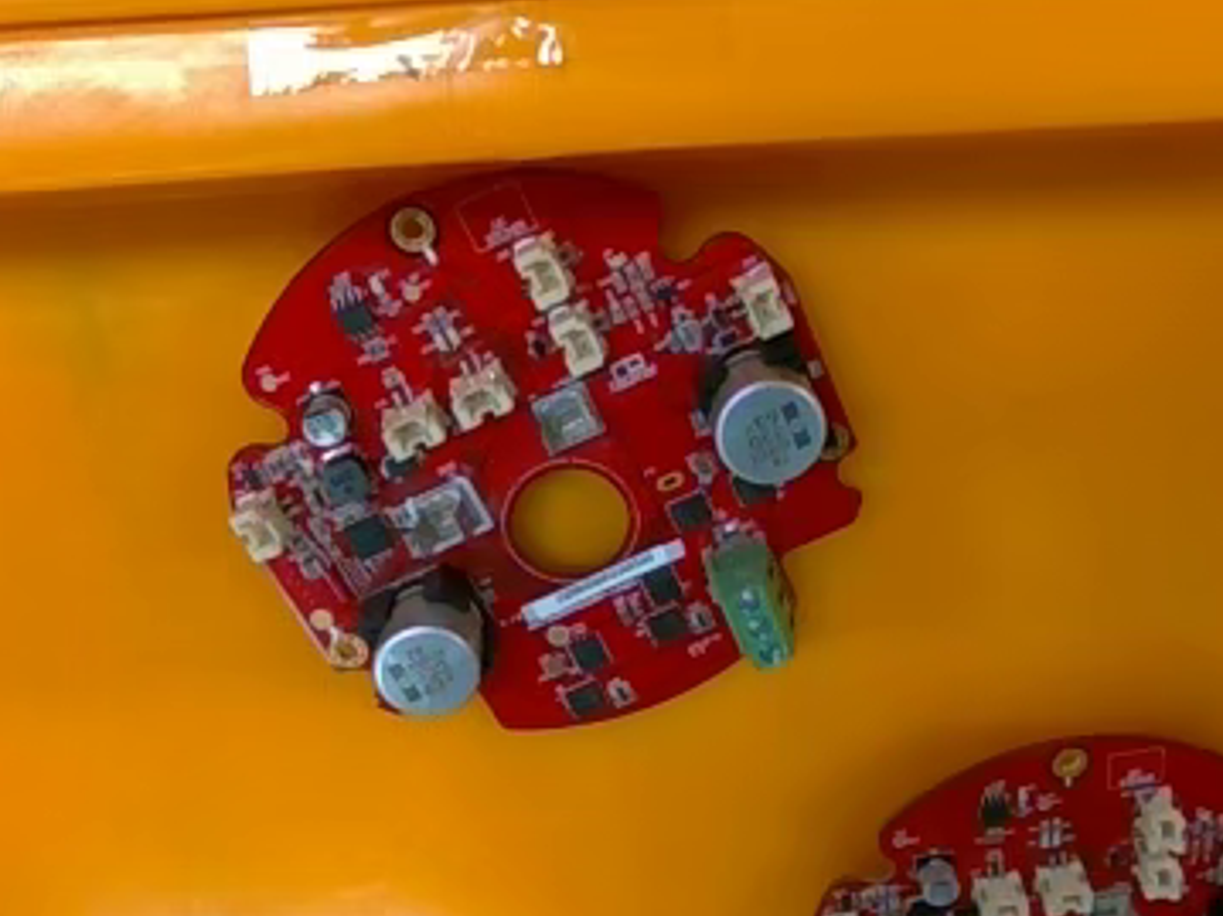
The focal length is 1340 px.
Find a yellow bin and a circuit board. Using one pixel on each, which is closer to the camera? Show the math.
Yellow bin: pixel (1166, 93), depth ≈ 13.9 cm
Circuit board: pixel (410, 389), depth ≈ 19.5 cm
Comparison: 13.9 < 19.5
Closer to the camera: yellow bin
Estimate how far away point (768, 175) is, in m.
0.200
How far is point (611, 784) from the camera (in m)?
0.235
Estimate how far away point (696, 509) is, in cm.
21.0
